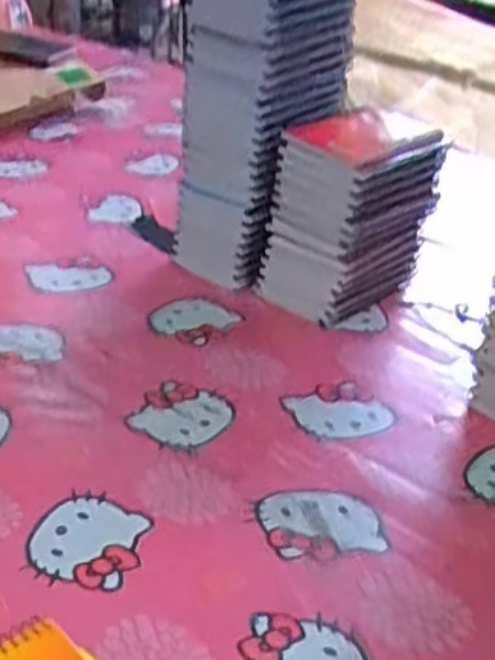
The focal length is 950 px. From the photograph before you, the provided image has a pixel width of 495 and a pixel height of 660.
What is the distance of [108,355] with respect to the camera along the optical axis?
79.5 cm

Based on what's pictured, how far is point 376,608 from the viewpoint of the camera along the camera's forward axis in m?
0.562

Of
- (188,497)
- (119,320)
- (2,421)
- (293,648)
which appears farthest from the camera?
(119,320)

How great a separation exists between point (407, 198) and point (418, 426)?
22.0 centimetres

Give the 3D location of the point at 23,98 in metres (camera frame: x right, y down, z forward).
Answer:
(-0.296, -0.303, 1.280)

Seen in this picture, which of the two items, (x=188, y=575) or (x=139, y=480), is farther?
(x=139, y=480)

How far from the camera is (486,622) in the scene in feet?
1.843

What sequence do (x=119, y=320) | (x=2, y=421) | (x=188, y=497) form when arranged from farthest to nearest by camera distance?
(x=119, y=320) → (x=2, y=421) → (x=188, y=497)

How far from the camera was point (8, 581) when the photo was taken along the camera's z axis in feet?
1.815

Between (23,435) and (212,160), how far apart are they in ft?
1.127

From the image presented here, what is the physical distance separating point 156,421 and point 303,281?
0.722ft

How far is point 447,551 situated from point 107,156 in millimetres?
774

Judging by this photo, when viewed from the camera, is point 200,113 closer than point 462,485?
No

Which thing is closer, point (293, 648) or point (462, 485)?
point (293, 648)

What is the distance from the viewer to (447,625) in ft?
1.826

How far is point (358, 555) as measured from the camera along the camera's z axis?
0.607 metres

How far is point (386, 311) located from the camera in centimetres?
93.7

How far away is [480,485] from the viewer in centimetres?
67.9

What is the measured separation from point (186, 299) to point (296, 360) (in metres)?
0.131

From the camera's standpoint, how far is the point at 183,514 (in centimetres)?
62.2

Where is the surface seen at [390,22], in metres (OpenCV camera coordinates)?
(0.291, -0.626, 2.055)

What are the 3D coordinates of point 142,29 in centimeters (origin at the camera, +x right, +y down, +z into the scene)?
(-24.9, -69.8, 230.8)

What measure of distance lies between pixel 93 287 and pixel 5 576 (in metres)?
0.404
